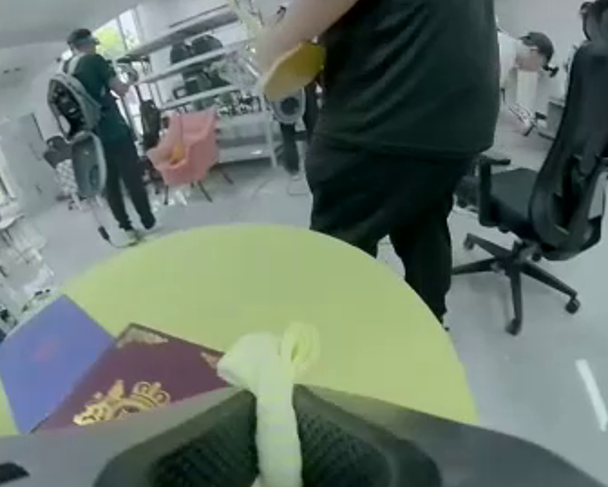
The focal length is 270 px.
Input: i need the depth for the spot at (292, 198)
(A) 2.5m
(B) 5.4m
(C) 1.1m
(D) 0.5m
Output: A
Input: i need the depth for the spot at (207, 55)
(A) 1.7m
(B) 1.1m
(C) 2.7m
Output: C
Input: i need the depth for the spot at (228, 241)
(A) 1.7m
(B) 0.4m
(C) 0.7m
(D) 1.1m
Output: B
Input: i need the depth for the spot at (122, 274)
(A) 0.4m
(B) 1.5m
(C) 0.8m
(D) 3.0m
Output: A
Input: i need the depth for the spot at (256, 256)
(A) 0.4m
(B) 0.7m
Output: A
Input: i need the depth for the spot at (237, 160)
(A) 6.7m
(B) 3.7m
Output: B
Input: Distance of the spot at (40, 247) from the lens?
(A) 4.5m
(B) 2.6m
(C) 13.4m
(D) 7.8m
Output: B
